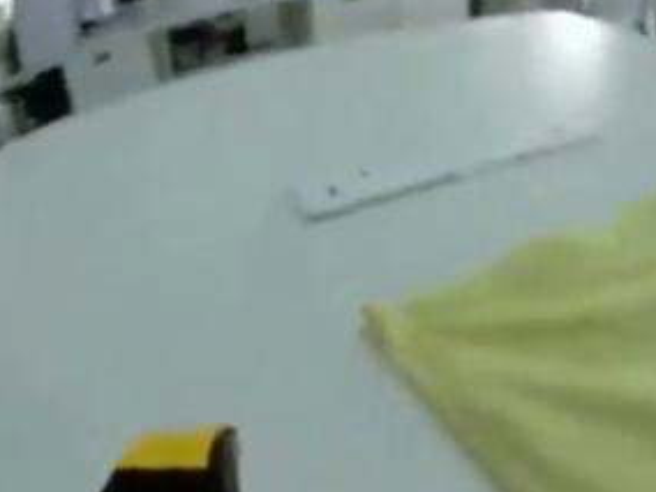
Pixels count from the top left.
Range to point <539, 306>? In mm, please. About 246 mm.
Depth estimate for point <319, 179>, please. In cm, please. Roughly 41.6 cm.
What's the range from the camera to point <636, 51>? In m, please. It's about 0.655 m away.
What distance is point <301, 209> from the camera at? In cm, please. I'd say 38.3 cm.
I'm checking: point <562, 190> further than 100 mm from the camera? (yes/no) Yes.
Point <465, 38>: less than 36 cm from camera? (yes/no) No.
